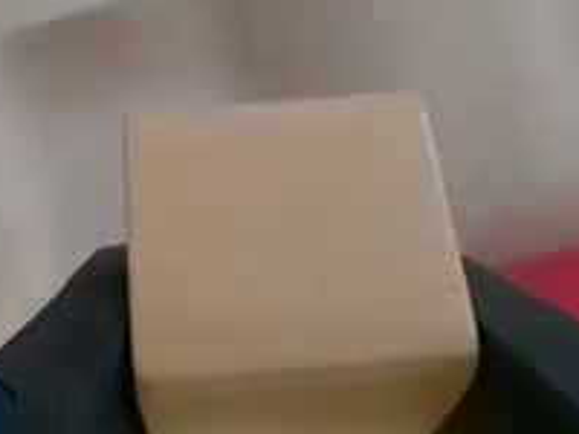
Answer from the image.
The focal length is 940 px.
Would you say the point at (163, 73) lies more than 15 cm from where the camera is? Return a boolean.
true
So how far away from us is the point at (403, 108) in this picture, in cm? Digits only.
9.9
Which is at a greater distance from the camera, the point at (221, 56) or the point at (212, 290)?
point at (221, 56)
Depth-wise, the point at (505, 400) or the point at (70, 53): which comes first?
point at (505, 400)
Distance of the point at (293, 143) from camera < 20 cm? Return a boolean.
true
